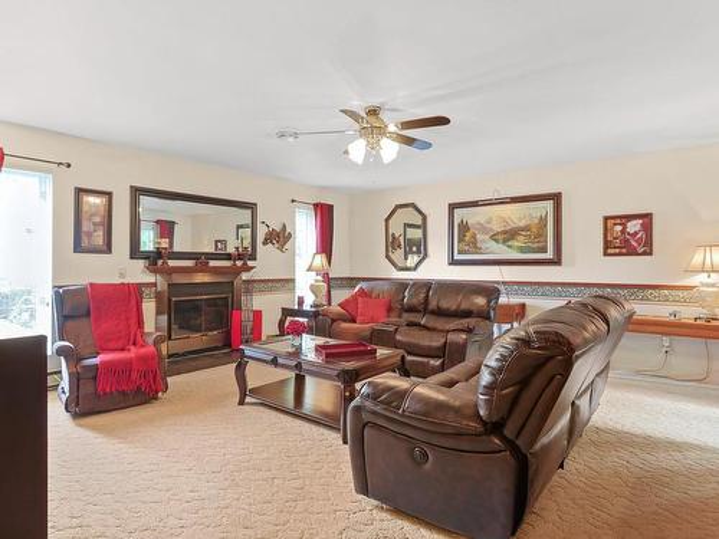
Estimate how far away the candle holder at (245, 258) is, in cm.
569.5
